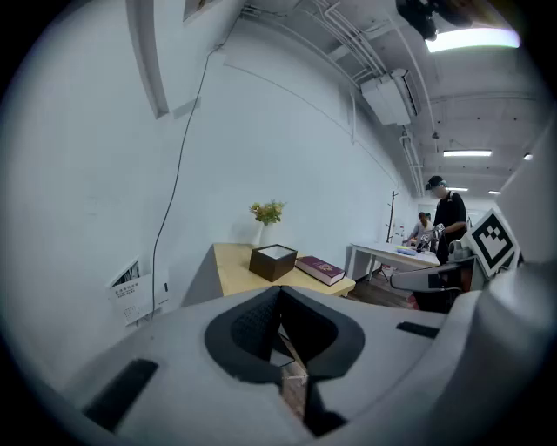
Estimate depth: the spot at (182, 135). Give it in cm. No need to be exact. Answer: 58
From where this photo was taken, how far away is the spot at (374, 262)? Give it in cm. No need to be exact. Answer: 193
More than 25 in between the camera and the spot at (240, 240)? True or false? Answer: True
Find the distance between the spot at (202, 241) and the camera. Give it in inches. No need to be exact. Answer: 29
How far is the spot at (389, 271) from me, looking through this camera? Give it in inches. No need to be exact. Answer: 83
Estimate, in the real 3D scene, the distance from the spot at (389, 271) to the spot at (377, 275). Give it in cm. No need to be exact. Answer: 28
